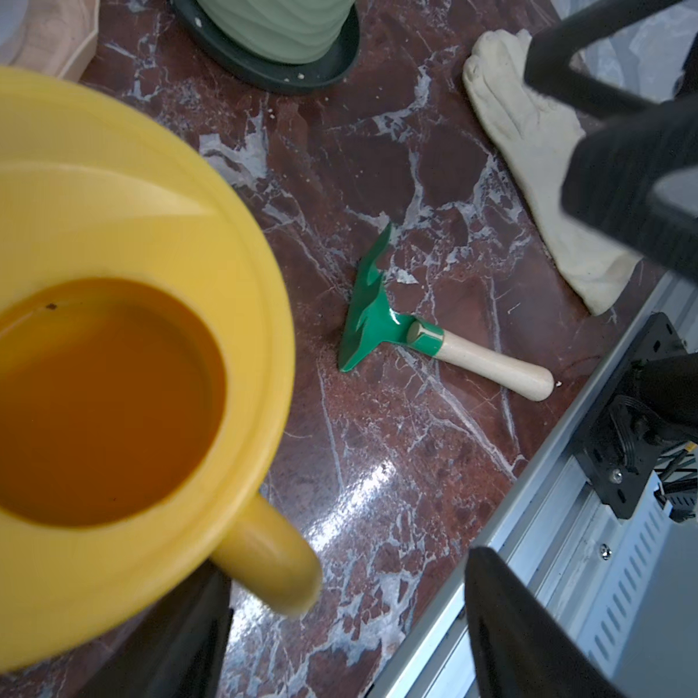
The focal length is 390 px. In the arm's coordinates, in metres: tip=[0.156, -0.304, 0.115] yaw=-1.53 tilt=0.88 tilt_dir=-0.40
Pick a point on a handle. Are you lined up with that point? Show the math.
Handle: pixel (528, 379)
Where the gripper would land if lowered vertically: (245, 525)
Error right in the picture ≈ 0.173 m
Error up in the picture ≈ 0.076 m
Picture right, in the arm's axes = (cos(yaw), sin(yaw)) = (cos(-1.53), sin(-1.53)) = (0.041, -0.999)
Picture up, in the arm's axes = (-sin(yaw), cos(yaw)) = (0.999, 0.041)
Move = error right × picture right + error up × picture up = 0.173 × (0.041, -0.999) + 0.076 × (0.999, 0.041) = (0.083, -0.170) m
Target = tip + move = (0.156, -0.304) + (0.083, -0.170) = (0.239, -0.474) m
Distance to move = √(0.083² + (-0.170)²) = 0.189 m
Lined up (within 0.02 m)? 0.189 ≥ 0.02, so no
